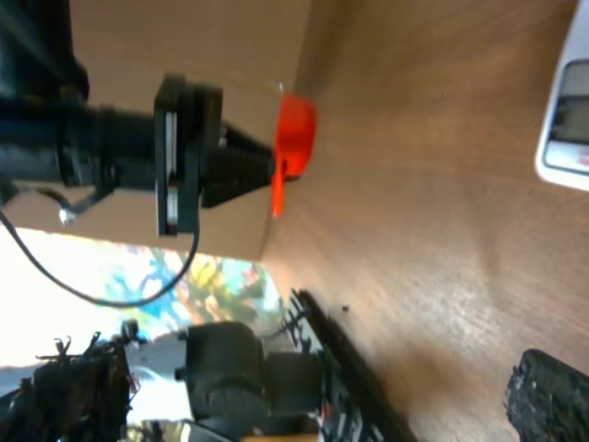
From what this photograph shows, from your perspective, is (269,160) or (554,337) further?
(269,160)

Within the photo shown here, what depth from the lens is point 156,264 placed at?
1.676 m

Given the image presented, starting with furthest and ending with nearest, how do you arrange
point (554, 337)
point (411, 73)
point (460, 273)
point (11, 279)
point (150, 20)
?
point (11, 279) → point (150, 20) → point (411, 73) → point (460, 273) → point (554, 337)

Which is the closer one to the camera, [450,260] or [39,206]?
[450,260]

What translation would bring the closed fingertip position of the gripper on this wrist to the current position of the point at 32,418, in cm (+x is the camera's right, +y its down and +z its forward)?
(-5.0, -0.3, -2.6)

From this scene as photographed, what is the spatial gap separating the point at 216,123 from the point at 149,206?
2.316 feet

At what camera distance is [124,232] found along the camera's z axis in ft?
3.092

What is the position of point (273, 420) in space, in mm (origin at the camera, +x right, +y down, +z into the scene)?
(-21, 199, 400)

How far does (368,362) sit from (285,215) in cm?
43.3

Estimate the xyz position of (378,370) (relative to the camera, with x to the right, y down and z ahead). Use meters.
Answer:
(0.082, 0.145, 0.381)

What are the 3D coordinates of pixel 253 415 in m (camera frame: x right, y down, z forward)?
(-0.038, 0.182, 0.375)

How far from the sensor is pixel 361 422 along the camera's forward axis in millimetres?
342

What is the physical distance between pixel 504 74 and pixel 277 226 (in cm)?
61.8

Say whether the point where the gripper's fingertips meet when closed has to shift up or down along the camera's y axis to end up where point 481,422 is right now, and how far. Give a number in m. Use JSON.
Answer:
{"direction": "down", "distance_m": 0.097}

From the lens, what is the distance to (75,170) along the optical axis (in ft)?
0.856

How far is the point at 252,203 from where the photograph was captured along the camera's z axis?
97.0cm

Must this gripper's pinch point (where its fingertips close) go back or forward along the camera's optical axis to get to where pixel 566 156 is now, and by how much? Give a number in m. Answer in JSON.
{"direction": "forward", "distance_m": 0.103}

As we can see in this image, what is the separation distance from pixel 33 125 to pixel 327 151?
421mm

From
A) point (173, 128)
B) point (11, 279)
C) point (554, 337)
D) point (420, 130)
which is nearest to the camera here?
point (554, 337)

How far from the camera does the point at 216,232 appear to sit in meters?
0.969

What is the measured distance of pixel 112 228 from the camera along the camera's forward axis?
93.5 centimetres

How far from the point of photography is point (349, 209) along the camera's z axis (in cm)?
50.3

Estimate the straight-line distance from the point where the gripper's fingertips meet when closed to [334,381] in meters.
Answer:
0.336

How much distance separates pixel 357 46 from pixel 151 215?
2.012 feet

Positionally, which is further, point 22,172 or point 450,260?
point 450,260

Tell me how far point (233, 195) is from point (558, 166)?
20.4 centimetres

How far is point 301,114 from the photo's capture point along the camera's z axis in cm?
27.8
